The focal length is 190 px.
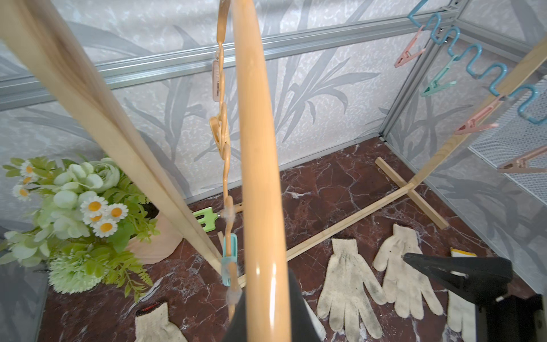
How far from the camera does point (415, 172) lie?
2.268ft

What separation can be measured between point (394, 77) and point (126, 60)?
0.733 metres

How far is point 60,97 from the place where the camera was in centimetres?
7.9

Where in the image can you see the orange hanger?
(224,125)

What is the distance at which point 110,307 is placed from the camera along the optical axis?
44.4cm

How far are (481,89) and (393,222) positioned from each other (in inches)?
16.28

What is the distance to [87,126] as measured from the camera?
0.300 feet

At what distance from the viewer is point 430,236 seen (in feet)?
1.826

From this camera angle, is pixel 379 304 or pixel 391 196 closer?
pixel 379 304

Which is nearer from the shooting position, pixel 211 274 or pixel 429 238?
pixel 211 274

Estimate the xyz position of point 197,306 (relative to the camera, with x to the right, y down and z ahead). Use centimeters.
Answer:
(-17.6, 29.9, 44.8)

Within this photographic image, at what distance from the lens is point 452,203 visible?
674mm

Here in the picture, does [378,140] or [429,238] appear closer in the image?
[429,238]

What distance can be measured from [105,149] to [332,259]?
528 millimetres

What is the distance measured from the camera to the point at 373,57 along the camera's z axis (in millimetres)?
546

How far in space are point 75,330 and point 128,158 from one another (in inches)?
22.64

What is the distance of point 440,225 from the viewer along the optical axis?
1.865 ft

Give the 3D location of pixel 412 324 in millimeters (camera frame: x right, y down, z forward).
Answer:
(319, 330, 436)
